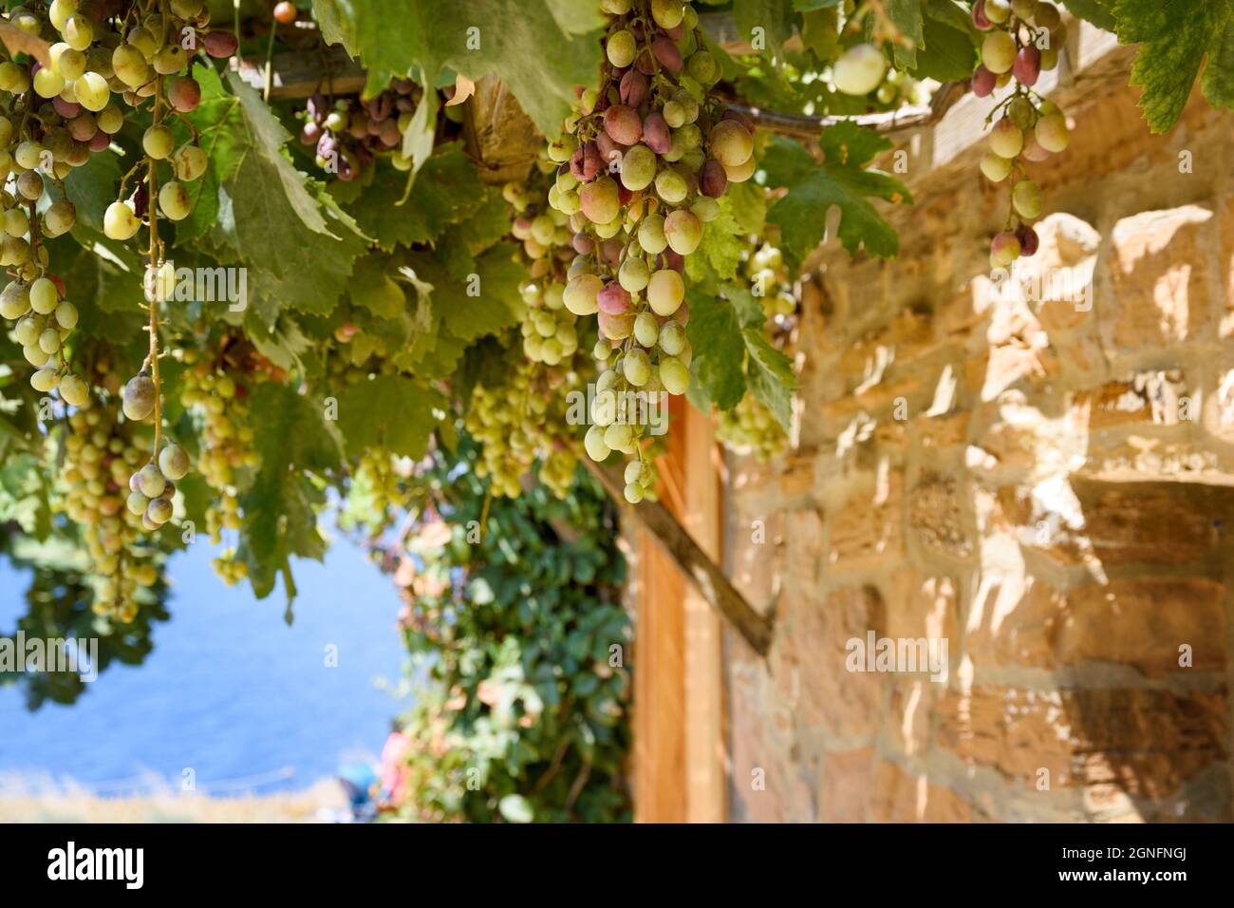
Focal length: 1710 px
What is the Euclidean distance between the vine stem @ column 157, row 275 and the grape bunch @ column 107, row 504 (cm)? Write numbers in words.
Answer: fifty centimetres
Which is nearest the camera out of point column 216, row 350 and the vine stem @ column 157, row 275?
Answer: the vine stem @ column 157, row 275
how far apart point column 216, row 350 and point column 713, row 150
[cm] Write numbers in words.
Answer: sixty-four centimetres
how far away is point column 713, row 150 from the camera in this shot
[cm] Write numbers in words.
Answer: ninety-four centimetres
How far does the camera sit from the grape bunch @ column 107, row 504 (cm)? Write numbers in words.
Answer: one hundred forty-two centimetres
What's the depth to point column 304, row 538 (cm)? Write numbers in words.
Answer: one hundred thirty-eight centimetres
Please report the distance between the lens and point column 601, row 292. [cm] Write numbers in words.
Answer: ninety-four centimetres
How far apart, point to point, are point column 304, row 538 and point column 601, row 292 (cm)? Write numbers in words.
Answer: fifty-three centimetres
